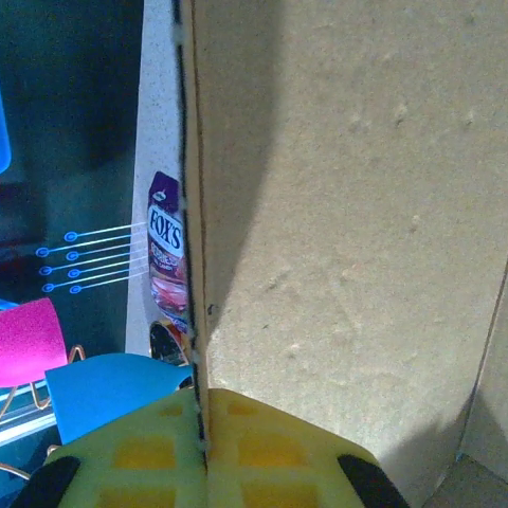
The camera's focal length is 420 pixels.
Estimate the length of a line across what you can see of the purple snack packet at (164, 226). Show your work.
True size ≈ 16.4 cm
Endpoints: (160, 171), (171, 321)
Size in the image = √((171 − 160)² + (321 − 171)²) = 150 px
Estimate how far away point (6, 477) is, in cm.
73.4
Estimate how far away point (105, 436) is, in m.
0.070
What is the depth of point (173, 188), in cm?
42.1
